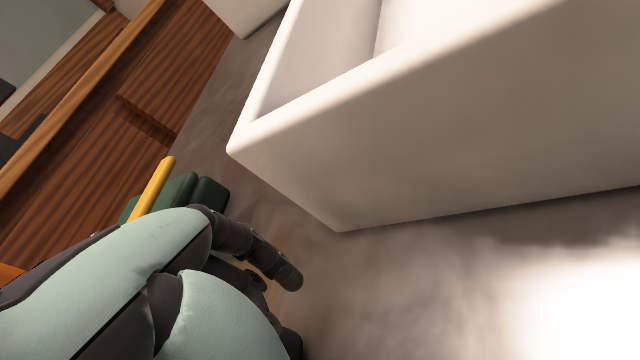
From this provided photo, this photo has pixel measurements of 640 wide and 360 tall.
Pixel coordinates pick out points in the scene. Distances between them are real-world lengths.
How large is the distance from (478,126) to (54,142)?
170.8 cm

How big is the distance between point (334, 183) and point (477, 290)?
0.08 m

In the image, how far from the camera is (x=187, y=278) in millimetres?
74

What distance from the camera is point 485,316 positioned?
0.14 meters

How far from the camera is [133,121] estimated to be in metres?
1.63

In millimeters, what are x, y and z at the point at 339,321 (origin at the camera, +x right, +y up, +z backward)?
(11, -81, -189)

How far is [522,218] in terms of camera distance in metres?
0.15

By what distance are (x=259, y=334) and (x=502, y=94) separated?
0.336ft

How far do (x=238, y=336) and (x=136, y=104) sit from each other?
1.77 metres

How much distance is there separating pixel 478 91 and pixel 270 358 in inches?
3.95

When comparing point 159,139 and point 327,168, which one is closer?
point 327,168

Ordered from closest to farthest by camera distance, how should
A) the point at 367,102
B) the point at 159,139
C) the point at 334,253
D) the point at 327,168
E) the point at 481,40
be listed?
the point at 481,40 → the point at 367,102 → the point at 327,168 → the point at 334,253 → the point at 159,139

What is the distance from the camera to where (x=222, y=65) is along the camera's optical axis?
2.436 feet

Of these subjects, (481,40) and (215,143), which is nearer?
(481,40)

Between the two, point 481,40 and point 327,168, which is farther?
point 327,168

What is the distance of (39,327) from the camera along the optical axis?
49 mm

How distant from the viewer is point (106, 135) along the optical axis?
4.729 ft

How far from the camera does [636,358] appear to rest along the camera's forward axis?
0.357ft

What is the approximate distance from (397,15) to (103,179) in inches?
57.99

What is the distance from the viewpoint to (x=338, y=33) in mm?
262

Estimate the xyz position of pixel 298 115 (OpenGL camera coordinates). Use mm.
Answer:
(-9, 27, -137)

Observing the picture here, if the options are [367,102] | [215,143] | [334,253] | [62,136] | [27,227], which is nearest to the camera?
[367,102]

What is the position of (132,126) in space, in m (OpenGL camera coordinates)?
(-0.874, 0.249, -1.535)
